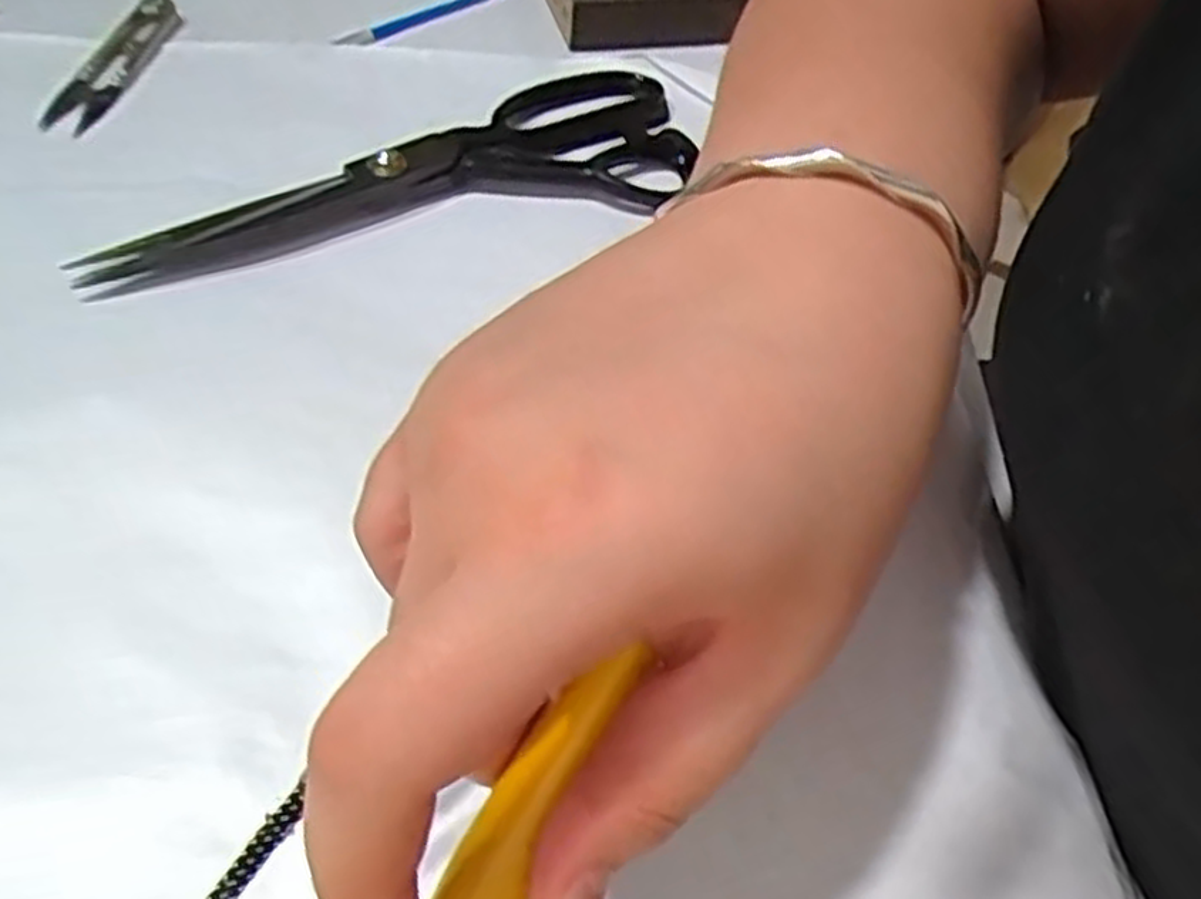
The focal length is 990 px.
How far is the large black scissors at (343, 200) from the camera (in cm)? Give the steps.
Opposite edges: (67, 264), (694, 164)
Real size across the view ≈ 25.6 cm
Size in pixels = √((694 − 67)² + (264 − 164)²) = 635 px
Distance from the camera = focal length × real size ÷ size in pixels = 990 × 25.6 ÷ 635 = 39.9 cm
